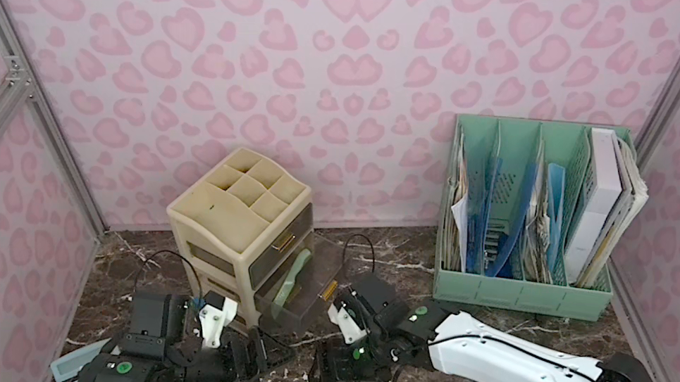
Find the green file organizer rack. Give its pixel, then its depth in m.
(530, 209), 0.951 m
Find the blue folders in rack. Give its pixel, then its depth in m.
(483, 192), 0.986 m
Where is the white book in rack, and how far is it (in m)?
(614, 191), 0.937 m
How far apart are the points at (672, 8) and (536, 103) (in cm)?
25.3
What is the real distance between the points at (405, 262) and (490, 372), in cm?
61.6
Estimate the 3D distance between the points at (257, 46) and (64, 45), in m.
0.343
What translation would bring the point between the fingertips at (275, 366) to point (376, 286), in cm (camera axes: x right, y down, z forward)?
13.9, -11.8, -6.2
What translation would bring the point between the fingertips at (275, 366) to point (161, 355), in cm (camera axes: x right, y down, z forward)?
-11.6, -4.2, -15.8
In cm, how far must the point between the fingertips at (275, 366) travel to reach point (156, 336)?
21.1
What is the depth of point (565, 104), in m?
1.043
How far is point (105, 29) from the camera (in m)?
0.922
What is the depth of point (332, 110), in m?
1.050
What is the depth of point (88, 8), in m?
0.893
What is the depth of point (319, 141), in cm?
110.6
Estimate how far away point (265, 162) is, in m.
0.954
